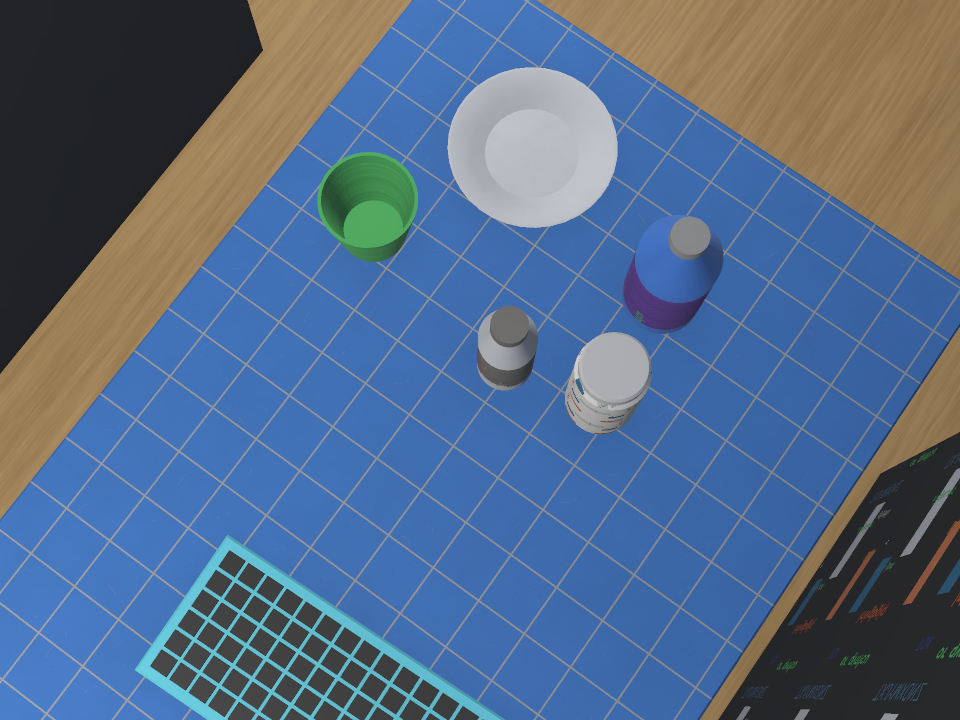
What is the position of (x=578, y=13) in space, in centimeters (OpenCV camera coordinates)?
(13.9, -48.8, 205.7)

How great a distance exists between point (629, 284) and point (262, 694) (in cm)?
44.7

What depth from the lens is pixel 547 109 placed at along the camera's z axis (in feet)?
4.253

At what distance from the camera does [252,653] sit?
3.860 ft

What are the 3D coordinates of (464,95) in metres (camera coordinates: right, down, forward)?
(-0.014, -0.236, 1.304)

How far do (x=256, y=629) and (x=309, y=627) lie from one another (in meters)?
0.043

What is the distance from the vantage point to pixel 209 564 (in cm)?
119.5

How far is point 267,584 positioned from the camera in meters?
1.189

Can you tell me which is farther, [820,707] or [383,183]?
[820,707]

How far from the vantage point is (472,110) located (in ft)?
4.211

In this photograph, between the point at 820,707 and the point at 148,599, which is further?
the point at 820,707

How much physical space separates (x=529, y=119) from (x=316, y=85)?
0.800 metres

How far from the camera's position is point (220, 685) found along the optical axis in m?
1.174

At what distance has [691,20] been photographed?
2.056 meters

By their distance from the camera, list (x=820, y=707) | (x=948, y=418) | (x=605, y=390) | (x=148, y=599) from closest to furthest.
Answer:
(x=605, y=390) → (x=148, y=599) → (x=820, y=707) → (x=948, y=418)

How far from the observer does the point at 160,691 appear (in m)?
1.186

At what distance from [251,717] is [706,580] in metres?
0.387
